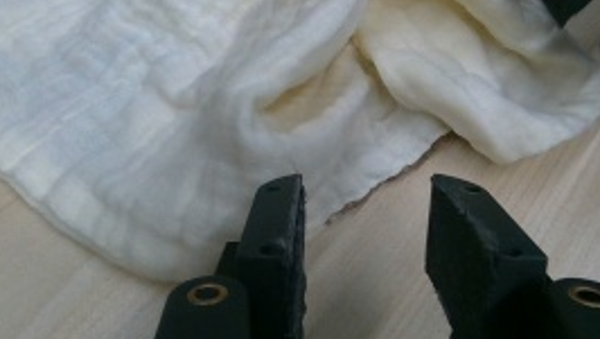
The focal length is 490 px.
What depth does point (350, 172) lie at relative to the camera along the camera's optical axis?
13.8cm

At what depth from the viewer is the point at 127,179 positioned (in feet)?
0.460

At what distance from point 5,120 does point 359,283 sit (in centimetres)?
11.5

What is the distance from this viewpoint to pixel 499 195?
0.142 m

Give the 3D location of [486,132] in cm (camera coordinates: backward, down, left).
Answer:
(-13.2, -1.0, -5.1)

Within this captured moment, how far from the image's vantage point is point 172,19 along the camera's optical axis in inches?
6.73

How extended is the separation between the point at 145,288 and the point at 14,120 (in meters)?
0.069

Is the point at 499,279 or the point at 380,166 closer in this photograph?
the point at 499,279

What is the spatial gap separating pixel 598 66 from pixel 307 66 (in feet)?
0.385

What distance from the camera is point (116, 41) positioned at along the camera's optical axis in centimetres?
16.6

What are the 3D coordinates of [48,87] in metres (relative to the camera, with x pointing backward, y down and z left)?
(-0.156, -0.025, 0.078)

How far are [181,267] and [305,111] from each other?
0.046 m

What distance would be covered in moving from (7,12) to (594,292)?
0.617ft

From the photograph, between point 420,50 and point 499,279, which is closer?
point 499,279

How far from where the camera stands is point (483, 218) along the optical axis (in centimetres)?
7.9

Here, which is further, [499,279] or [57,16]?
[57,16]

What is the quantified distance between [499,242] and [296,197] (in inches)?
1.39

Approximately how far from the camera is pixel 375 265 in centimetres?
13.1

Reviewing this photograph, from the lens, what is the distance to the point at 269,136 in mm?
102

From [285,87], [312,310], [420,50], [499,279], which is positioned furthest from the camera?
[420,50]

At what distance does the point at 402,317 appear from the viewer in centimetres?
12.5

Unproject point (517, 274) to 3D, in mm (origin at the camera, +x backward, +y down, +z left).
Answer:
(-68, 15, -31)

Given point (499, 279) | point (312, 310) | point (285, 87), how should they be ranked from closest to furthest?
point (499, 279), point (285, 87), point (312, 310)
